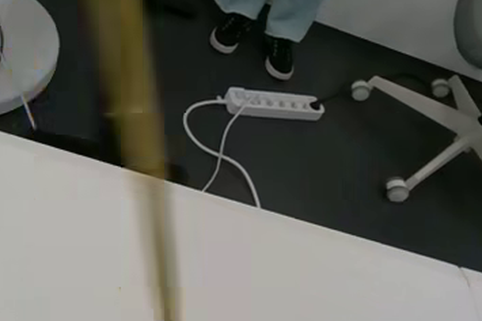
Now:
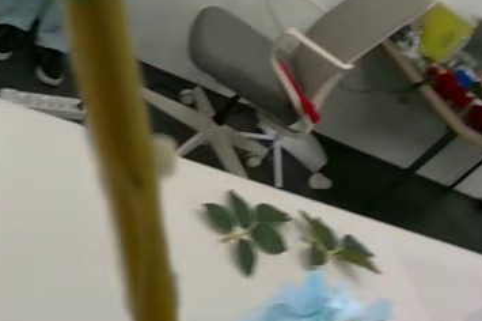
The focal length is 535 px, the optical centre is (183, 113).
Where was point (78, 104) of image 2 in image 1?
[312, 102]
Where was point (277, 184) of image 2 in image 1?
out of view
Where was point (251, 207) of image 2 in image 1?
out of view
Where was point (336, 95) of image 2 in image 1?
out of view
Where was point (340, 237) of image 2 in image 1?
out of view
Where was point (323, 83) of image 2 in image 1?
out of view
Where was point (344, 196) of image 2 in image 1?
out of view
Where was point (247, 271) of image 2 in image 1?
out of view
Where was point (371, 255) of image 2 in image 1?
out of view
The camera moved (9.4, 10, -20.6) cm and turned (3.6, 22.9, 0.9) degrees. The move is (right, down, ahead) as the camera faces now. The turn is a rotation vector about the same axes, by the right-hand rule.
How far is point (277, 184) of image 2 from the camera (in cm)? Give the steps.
Same point in image 1: out of view, so can't triangulate
Depth by eye ≈ 230.5 cm
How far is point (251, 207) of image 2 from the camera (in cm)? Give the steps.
Same point in image 1: out of view, so can't triangulate
Depth by eye ≈ 66.7 cm
